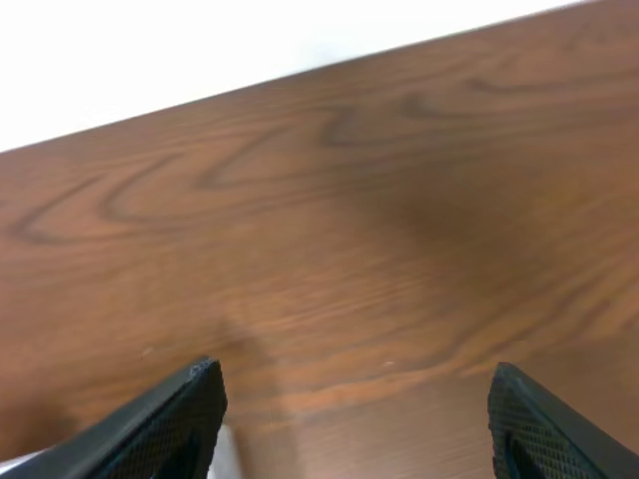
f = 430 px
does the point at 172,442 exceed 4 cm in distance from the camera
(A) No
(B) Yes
B
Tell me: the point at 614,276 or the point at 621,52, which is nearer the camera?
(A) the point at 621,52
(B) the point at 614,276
B
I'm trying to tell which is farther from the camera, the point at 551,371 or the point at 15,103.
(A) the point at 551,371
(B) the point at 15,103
B
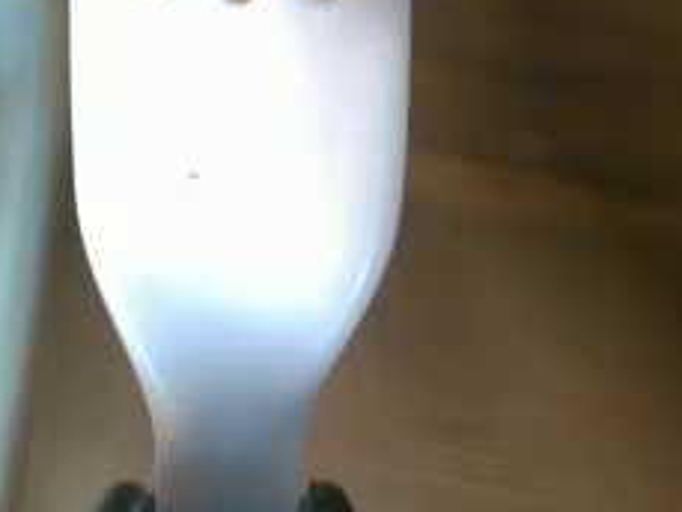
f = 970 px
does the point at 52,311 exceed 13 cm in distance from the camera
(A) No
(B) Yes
B
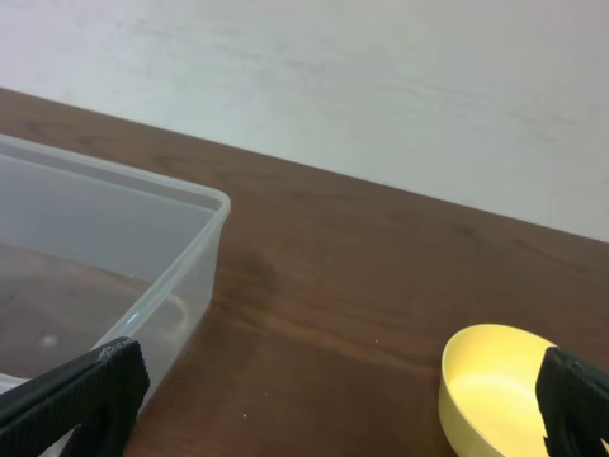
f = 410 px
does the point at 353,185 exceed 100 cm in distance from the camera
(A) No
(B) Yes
A
